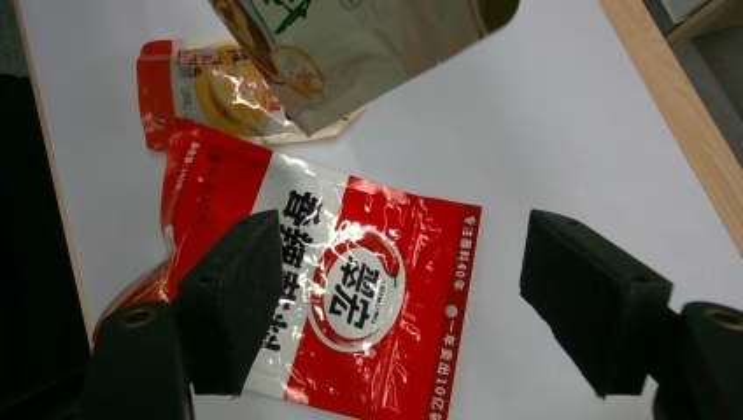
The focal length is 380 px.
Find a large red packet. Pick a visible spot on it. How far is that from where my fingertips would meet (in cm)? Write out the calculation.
Where the fingertips would meet: pixel (400, 231), depth ≈ 11.2 cm
Large red packet: pixel (356, 359), depth ≈ 24.6 cm
Ahead = object depth - fingertip depth = 24.6 - 11.2 = 13.4 cm
Right of the fingertips ≈ -1.8 cm
Down from the fingertips ≈ 9.1 cm
Distance = √(ahead² + right² + down²) = √(13.4² + (-1.8)² + 9.1²) = 16.3 cm
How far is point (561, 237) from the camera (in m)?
0.086
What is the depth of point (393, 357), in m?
0.247
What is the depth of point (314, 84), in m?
0.171
